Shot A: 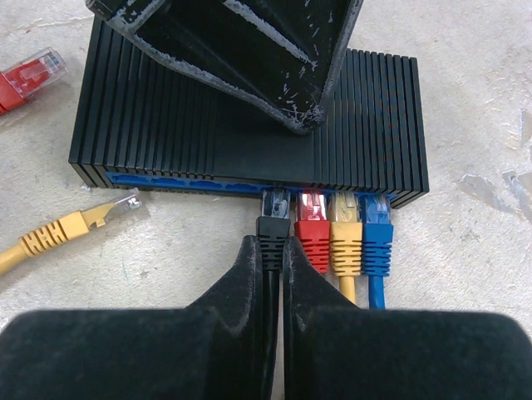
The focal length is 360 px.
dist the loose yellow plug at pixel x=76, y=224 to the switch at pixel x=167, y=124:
4.9 centimeters
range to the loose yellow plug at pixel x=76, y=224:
13.3 centimeters
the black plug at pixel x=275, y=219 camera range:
14.4 centimeters
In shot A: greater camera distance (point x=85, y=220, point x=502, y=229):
point x=502, y=229
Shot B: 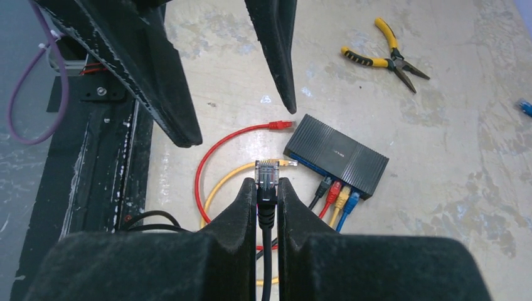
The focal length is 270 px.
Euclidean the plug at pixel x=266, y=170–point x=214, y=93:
35.0 centimeters
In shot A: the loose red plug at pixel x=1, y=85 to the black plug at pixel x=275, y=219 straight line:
12.0 centimeters
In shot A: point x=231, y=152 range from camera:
13.8 centimeters
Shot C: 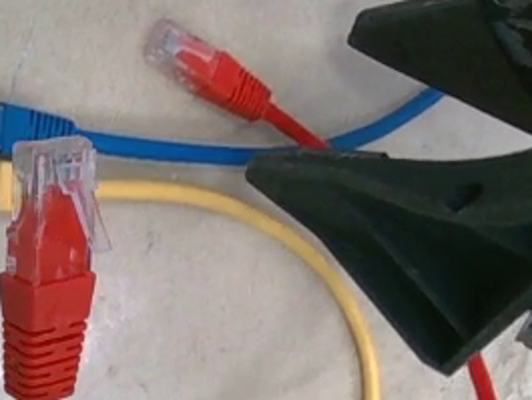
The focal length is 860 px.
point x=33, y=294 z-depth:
12.4 centimeters
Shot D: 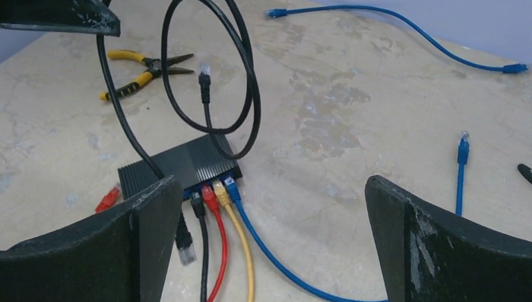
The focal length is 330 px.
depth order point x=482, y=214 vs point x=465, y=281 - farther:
point x=482, y=214
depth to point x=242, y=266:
36.3 centimeters
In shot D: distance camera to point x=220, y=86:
51.9 centimeters
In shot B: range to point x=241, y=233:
7.5 centimeters
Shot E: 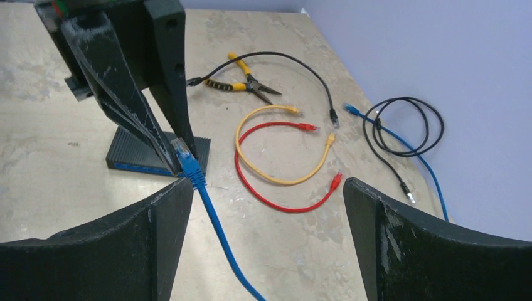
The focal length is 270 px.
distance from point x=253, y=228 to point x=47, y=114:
36.0 centimeters
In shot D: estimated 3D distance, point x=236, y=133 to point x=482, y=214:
31.5 centimeters
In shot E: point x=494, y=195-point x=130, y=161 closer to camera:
point x=130, y=161
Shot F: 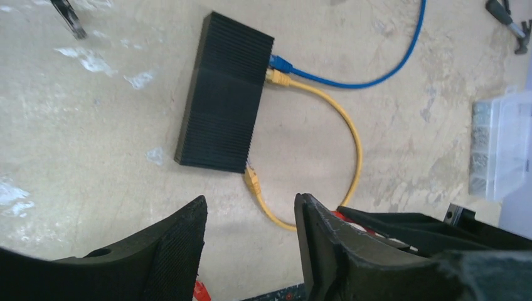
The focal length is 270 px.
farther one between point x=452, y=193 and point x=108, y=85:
point x=452, y=193
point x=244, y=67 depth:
25.5 centimeters
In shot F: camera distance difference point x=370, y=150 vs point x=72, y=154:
17.0 centimeters
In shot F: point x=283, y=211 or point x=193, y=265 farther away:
point x=283, y=211
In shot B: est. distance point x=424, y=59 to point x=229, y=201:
43.0 centimeters
